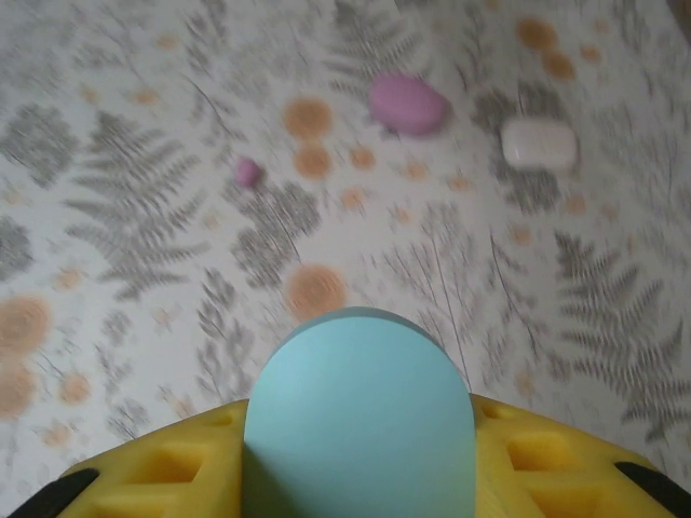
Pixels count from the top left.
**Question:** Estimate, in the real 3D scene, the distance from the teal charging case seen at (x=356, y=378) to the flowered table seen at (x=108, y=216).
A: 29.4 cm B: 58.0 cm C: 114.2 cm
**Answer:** A: 29.4 cm

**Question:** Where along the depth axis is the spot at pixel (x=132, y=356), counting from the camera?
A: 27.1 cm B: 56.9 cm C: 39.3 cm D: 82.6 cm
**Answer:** A: 27.1 cm

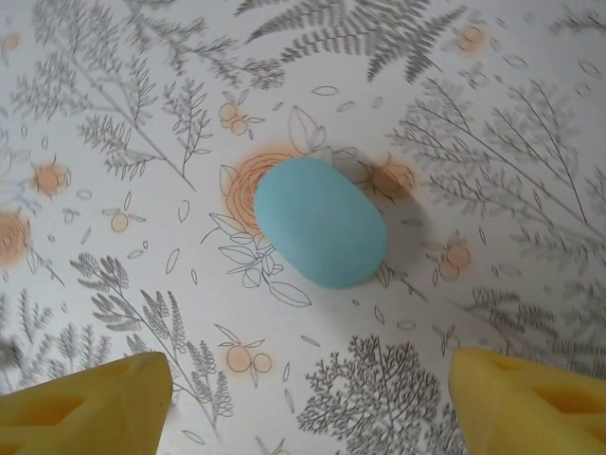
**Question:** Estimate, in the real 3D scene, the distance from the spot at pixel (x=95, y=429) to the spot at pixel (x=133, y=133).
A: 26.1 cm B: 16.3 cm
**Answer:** B: 16.3 cm

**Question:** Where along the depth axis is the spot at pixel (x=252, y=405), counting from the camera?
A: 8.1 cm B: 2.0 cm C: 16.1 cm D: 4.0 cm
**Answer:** C: 16.1 cm

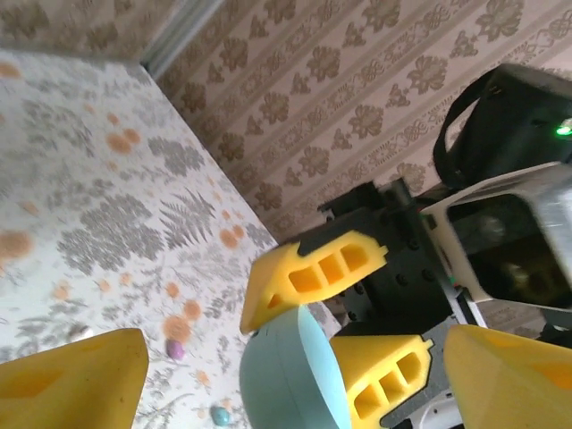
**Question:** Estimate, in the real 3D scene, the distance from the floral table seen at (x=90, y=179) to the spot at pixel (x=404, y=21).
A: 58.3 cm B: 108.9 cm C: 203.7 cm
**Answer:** A: 58.3 cm

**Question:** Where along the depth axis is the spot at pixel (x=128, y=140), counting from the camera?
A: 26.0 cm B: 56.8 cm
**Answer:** B: 56.8 cm

